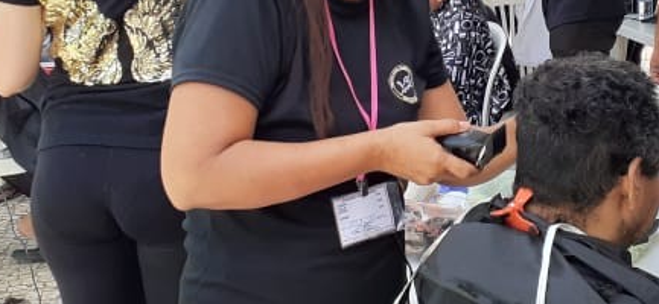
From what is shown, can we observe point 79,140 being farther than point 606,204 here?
Yes

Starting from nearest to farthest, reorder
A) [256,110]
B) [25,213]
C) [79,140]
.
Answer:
[256,110] → [79,140] → [25,213]

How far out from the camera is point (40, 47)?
220 centimetres

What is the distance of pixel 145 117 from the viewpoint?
213 cm

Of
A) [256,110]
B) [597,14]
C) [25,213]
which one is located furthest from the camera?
[25,213]

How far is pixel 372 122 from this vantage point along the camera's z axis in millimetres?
1637

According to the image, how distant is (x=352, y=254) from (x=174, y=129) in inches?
12.2

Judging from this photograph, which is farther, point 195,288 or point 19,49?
point 19,49

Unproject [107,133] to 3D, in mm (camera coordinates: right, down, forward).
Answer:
(-380, -35, 2130)

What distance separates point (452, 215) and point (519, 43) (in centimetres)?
325

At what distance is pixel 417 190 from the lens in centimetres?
257

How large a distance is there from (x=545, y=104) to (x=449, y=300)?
11.5 inches

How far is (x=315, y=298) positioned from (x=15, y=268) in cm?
344

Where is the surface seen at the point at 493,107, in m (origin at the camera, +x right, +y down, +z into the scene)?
(0.53, -0.14, 3.77)

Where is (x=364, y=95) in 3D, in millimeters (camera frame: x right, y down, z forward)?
(49, -79, 1638)

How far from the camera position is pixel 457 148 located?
1.50 meters

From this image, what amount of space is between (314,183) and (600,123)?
0.38 meters

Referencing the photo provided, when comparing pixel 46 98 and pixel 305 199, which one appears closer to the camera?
pixel 305 199

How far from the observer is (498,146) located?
161 centimetres

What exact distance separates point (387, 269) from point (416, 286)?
8 cm

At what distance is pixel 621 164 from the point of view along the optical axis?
5.09 feet

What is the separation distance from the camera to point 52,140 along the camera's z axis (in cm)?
218

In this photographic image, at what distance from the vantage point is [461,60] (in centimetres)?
371
